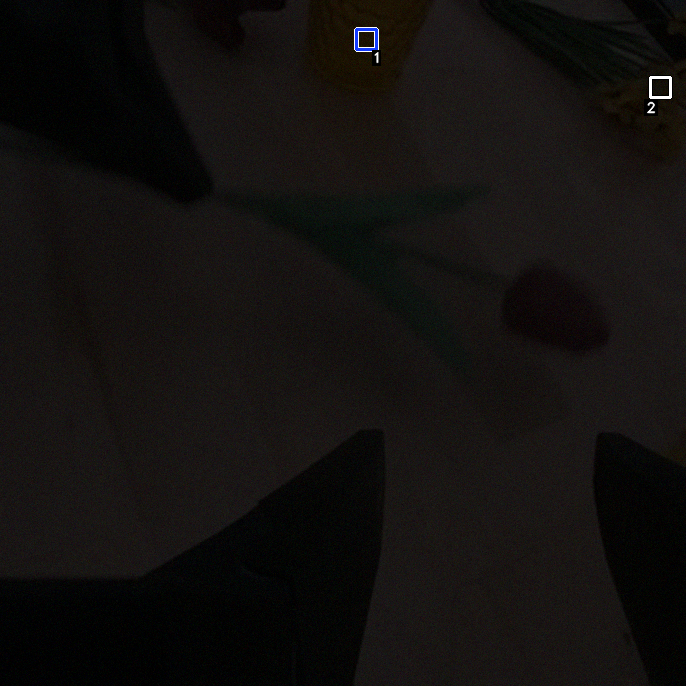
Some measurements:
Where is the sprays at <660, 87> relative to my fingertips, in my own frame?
To land the fingertips on the sprays at <660, 87>, translate the gripper 5.8 in right, 3.0 in up and 14.7 in forward.
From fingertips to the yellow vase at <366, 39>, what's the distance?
The separation between the fingertips and the yellow vase at <366, 39> measures 11.9 in.
